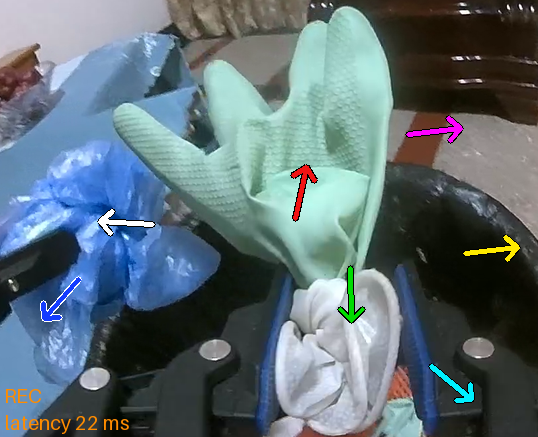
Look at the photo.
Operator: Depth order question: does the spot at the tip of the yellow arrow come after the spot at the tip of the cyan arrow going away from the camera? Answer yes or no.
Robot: Yes
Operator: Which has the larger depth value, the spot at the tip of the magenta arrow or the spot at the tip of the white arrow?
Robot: Probably the spot at the tip of the magenta arrow.
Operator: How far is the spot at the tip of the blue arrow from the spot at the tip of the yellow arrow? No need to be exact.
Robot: 11 inches
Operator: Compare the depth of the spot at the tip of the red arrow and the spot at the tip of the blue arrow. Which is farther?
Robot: The spot at the tip of the blue arrow, I'd say.
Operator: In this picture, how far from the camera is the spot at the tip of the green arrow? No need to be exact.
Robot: 4 inches, roughly.
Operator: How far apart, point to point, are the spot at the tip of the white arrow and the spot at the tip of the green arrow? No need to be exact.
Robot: Approximately 5 inches.
